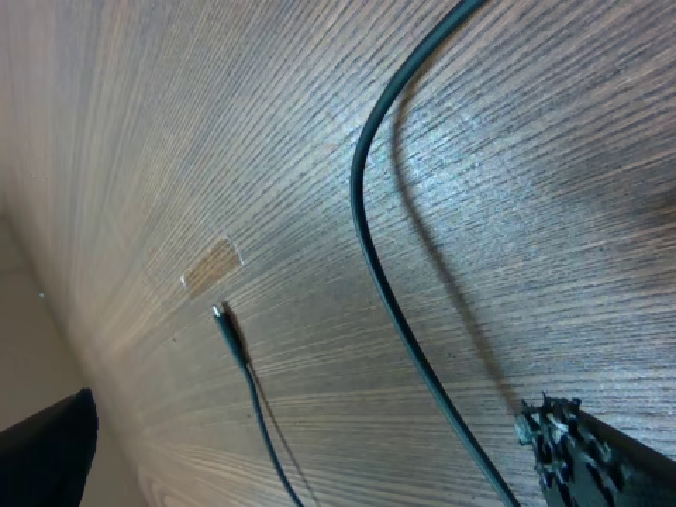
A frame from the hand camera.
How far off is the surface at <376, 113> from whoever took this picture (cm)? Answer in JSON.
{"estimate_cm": 13.4}
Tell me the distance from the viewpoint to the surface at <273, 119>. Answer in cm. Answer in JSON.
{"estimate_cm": 17.2}
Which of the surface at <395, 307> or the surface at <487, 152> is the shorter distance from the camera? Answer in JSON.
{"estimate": "surface at <487, 152>"}
